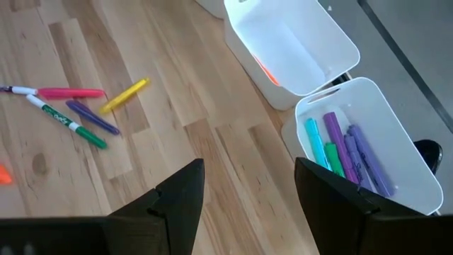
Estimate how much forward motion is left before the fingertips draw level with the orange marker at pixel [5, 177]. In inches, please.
6.1 inches
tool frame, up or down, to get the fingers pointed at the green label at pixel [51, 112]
down
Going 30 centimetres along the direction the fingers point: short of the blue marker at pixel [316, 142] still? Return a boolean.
false
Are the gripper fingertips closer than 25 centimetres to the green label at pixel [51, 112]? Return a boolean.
false
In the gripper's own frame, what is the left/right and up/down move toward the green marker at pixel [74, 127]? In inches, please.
9.1 inches to the left, 2.2 inches down
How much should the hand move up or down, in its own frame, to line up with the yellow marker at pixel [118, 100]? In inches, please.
1.0 inches down
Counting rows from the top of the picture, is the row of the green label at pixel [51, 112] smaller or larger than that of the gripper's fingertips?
smaller
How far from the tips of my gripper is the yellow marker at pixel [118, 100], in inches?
11.8 inches
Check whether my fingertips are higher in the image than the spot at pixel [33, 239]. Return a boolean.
true
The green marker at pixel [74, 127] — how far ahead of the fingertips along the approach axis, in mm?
205 millimetres
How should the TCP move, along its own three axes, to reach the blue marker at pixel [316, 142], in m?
0.122 metres to the right, 0.090 metres down, 0.227 metres forward
